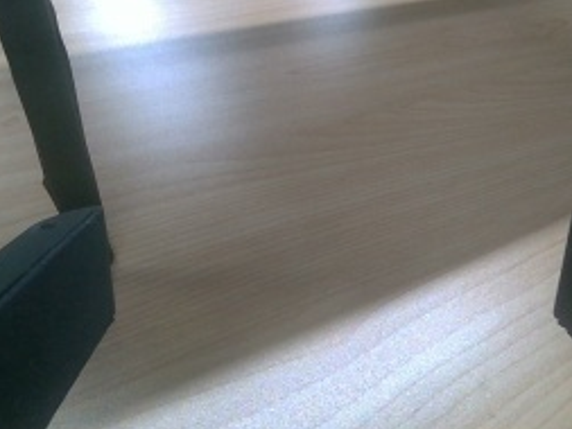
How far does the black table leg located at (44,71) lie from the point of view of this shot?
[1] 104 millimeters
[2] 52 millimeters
1
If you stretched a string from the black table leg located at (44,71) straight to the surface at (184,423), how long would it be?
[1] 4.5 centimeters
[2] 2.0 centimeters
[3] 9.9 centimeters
3
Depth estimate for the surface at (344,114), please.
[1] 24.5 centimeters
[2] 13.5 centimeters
1
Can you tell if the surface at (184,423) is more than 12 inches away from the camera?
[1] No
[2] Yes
1
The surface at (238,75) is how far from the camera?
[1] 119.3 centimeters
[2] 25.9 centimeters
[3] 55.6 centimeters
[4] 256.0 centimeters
2
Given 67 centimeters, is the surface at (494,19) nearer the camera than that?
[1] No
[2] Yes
2
